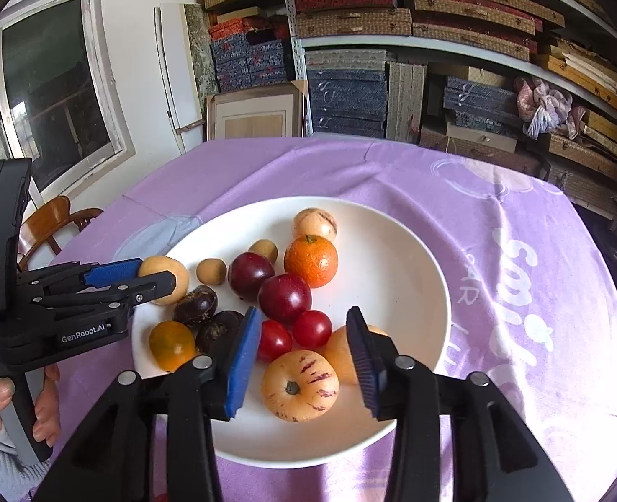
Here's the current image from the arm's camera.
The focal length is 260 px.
Measured in 3D, the distance from pixel (111, 264) to pixel (500, 287) is 36cm.
Pixel (500, 287) appears at a camera distance of 21cm.
Pixel (323, 110) lies at roughly 117cm from the camera.
Depth comparison of pixel (267, 100) and pixel (111, 264): the farther is pixel (267, 100).
The distance from the camera to pixel (217, 427) comes out to 13cm.
The distance between the lens and pixel (232, 384) is 7cm.
The z-distance from the camera to pixel (364, 347) is 8cm.
The straight-line distance between pixel (232, 384) and pixel (364, 347) is 5cm.
